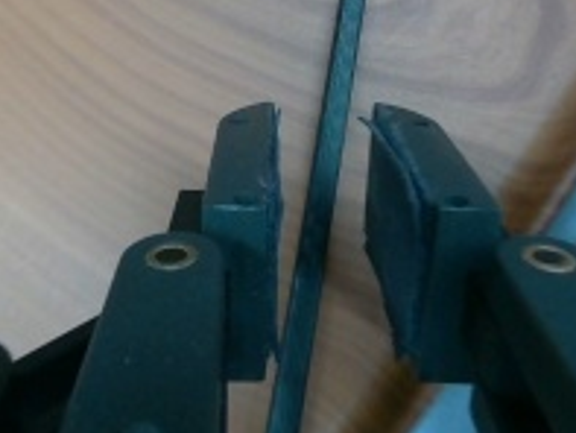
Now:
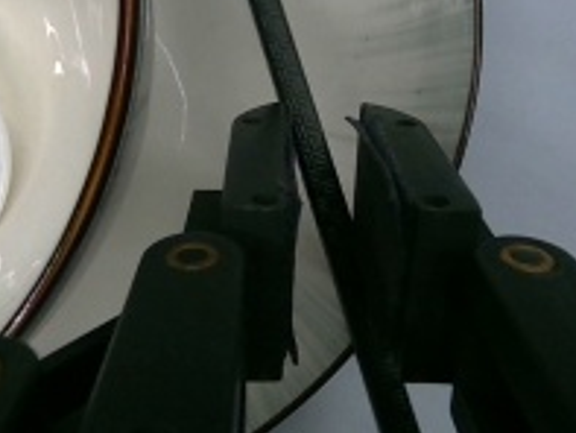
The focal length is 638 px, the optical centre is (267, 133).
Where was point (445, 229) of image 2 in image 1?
on the gripper
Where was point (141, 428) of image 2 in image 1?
on the gripper
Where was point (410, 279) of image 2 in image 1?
on the gripper
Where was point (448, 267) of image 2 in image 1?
on the gripper
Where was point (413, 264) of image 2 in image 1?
on the gripper
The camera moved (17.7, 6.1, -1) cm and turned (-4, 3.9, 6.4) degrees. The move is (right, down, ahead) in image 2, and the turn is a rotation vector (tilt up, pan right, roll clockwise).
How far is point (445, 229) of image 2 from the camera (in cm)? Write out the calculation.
Match in image 1: it moves with the camera, so can't triangulate
Depth by eye ≈ 7.5 cm
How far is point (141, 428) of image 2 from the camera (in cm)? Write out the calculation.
Match in image 1: it moves with the camera, so can't triangulate
Depth by eye ≈ 5.1 cm
